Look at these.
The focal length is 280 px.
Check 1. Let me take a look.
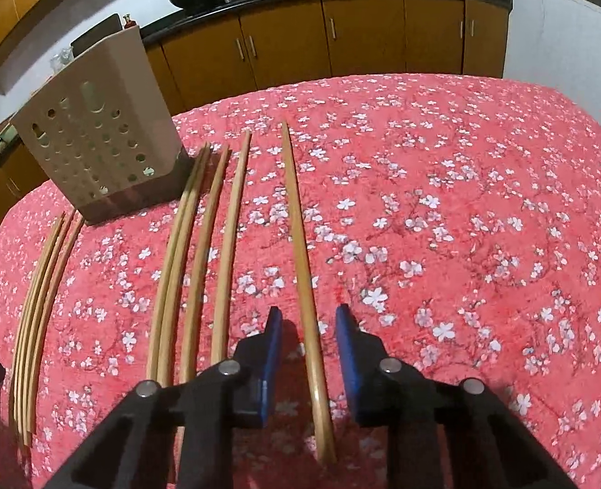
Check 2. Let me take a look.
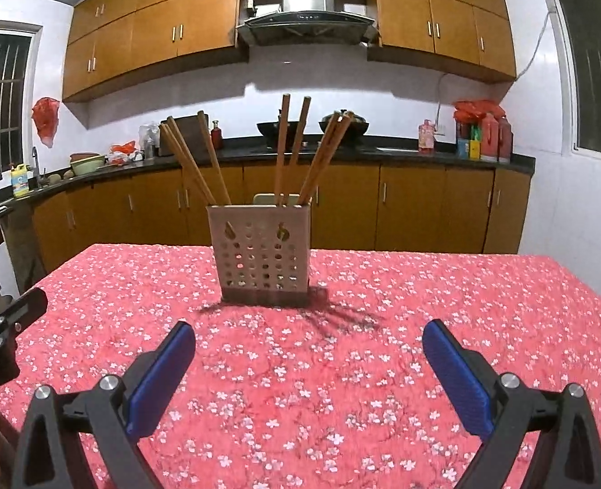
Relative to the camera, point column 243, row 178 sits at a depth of 1482 millimeters.
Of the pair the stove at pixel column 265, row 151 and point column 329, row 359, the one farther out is the stove at pixel column 265, row 151.
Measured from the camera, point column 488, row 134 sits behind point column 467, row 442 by 1331 millimeters.
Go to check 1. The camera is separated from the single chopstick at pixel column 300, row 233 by 163 millimeters.
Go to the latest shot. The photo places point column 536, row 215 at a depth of 1377 millimeters.
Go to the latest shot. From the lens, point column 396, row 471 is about 153 millimeters away.
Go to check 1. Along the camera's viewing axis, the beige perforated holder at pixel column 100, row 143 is 160 millimeters out.
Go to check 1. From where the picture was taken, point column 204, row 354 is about 128 millimeters away.
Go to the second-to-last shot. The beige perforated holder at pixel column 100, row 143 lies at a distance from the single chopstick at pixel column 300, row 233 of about 169 millimeters.
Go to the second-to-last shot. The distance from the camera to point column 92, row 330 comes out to 145 millimeters.
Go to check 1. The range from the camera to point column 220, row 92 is 1173 millimeters.
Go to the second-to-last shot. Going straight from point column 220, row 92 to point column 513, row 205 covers 1363 millimeters.
